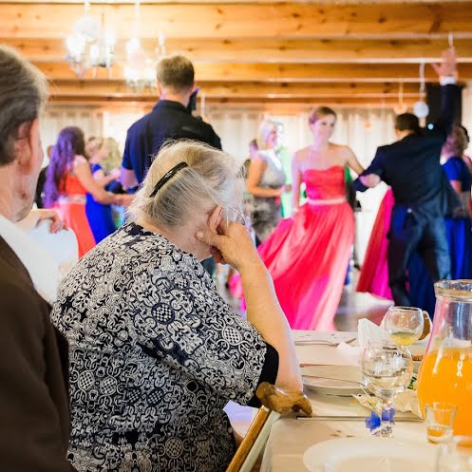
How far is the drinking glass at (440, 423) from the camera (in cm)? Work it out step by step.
Edge pixels: (436, 402), (436, 444)
Real span ≈ 5.4 cm
Span in pixels = 444 − 402 = 42 px
Focal length ≈ 790 px
Distance from the camera = focal length × real span ÷ span in pixels = 790 × 5.4 ÷ 42 = 101.6 cm
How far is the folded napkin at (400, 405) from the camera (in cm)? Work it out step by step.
Edge pixels: (353, 398), (416, 393)
Real span ≈ 11.0 cm
Span in pixels = √((416 − 353)² + (398 − 393)²) = 63 px
Distance from the camera = focal length × real span ÷ span in pixels = 790 × 11.0 ÷ 63 = 137.9 cm
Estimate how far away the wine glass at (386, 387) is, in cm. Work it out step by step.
Edge pixels: (386, 342), (386, 436)
Real span ≈ 15.4 cm
Span in pixels = 436 − 342 = 94 px
Distance from the camera = focal length × real span ÷ span in pixels = 790 × 15.4 ÷ 94 = 129.4 cm
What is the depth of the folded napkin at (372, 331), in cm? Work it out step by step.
Edge pixels: (356, 339), (388, 340)
Real span ≈ 6.8 cm
Span in pixels = √((388 − 356)² + (340 − 339)²) = 32 px
Distance from the camera = focal length × real span ÷ span in pixels = 790 × 6.8 ÷ 32 = 167.9 cm
